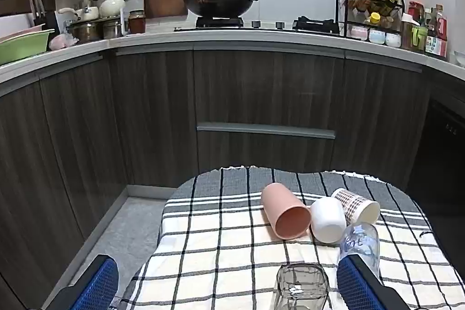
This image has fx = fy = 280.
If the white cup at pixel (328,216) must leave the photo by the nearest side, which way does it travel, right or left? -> right
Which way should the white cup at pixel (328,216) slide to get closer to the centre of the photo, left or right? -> left
